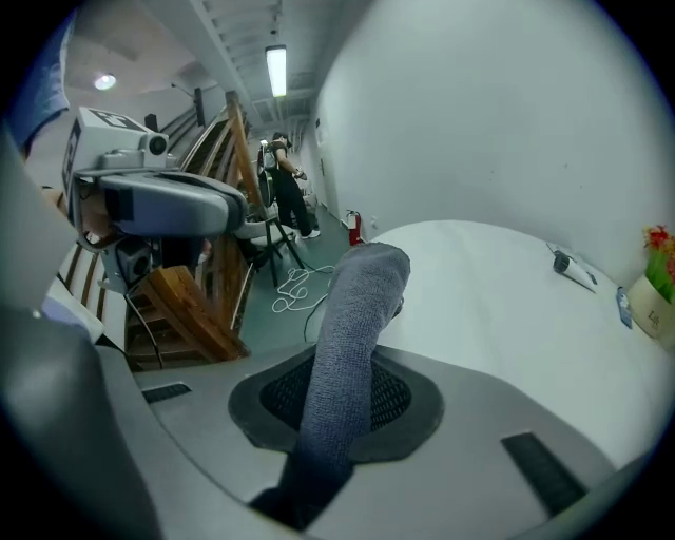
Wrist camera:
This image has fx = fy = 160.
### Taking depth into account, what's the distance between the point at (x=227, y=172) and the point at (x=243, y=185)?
approx. 0.66 m

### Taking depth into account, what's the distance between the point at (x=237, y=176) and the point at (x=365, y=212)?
approx. 1.90 m

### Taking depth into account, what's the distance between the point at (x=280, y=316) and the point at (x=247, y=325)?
approx. 0.30 m

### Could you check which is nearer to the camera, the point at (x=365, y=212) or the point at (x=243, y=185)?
the point at (x=365, y=212)

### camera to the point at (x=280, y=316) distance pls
approx. 1.25 m

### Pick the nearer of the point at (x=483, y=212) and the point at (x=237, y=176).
the point at (x=483, y=212)

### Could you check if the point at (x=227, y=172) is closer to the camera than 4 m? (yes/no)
yes

